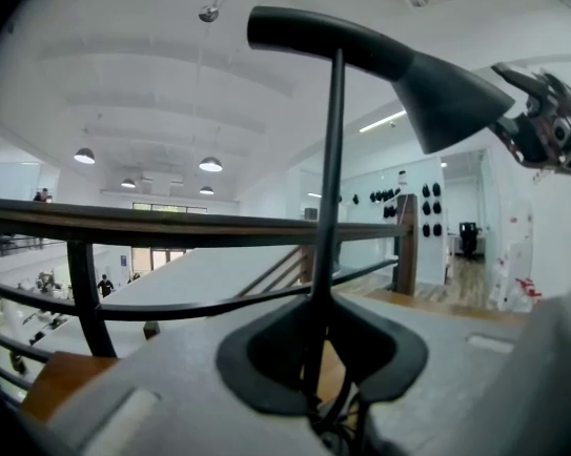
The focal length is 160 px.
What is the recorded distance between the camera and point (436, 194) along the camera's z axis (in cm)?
211.5

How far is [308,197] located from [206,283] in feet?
10.986

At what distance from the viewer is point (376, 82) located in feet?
3.732

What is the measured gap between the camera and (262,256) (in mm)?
2120

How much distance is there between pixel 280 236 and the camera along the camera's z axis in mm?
454

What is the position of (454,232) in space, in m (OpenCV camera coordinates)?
(6.059, 0.288, 3.854)

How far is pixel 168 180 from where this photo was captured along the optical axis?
17.757 ft

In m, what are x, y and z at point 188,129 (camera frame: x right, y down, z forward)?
(-2.787, -2.655, 3.731)

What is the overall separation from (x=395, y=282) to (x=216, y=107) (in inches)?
180.30

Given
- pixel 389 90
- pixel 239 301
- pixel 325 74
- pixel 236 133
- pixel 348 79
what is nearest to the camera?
pixel 239 301

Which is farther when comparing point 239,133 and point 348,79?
point 239,133

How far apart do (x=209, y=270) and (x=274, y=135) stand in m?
3.210

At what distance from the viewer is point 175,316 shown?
34.7 cm

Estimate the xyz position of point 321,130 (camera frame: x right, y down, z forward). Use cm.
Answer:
(47.2, -137.6, 196.6)

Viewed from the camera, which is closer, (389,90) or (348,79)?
(389,90)

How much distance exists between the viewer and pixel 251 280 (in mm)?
1995

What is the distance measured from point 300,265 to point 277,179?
224.9cm

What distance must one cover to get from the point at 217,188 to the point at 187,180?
133.3cm

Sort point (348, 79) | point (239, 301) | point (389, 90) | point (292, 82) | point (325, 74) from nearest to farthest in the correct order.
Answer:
point (239, 301), point (389, 90), point (348, 79), point (325, 74), point (292, 82)

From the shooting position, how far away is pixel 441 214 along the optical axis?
207.3 centimetres

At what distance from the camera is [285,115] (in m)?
3.027

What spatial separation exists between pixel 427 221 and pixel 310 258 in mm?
2367

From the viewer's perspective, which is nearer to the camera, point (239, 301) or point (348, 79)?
point (239, 301)
